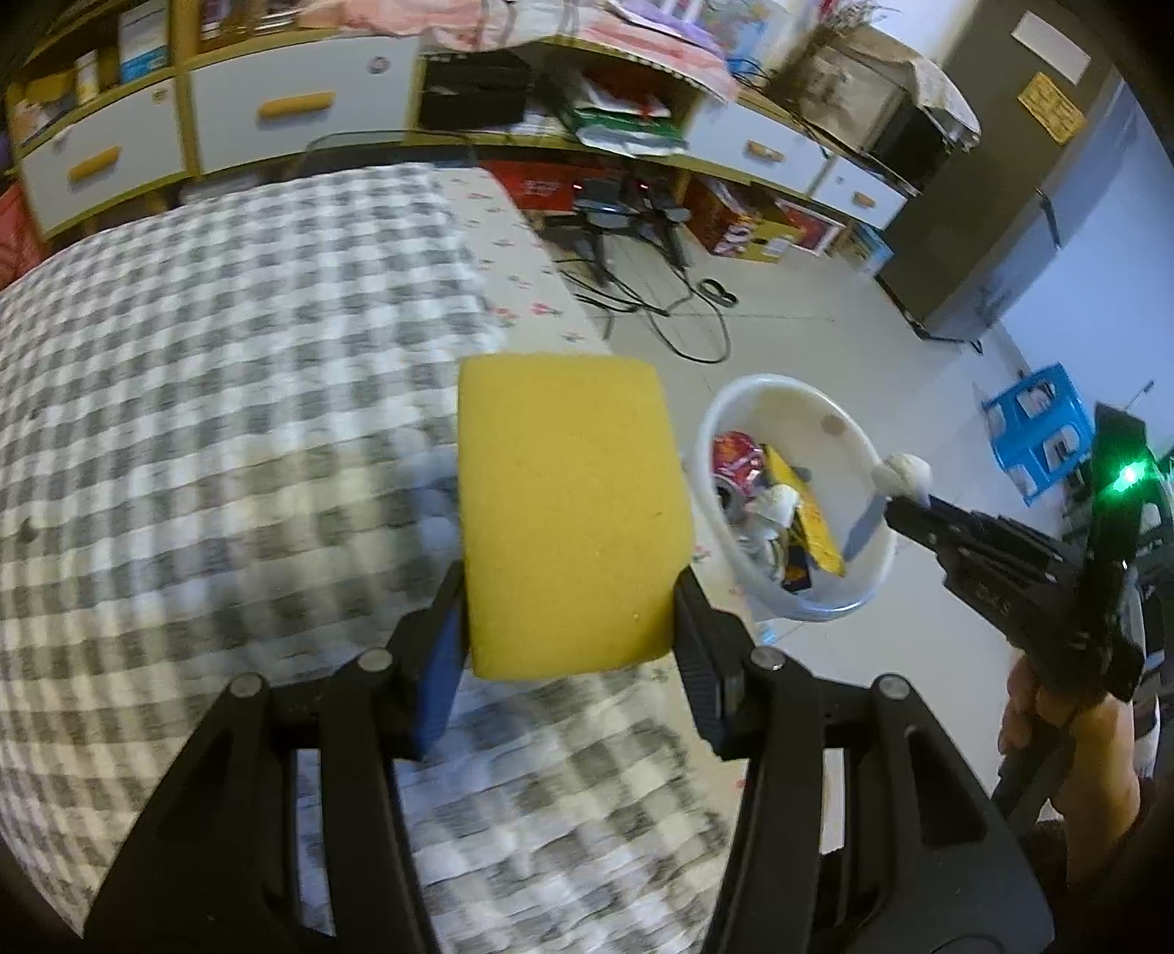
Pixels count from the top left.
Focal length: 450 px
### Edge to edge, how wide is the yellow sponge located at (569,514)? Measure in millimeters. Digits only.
58

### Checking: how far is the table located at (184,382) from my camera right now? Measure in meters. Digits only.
0.179

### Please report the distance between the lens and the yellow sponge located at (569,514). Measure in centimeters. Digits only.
10.7

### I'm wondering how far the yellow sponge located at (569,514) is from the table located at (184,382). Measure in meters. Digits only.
0.231

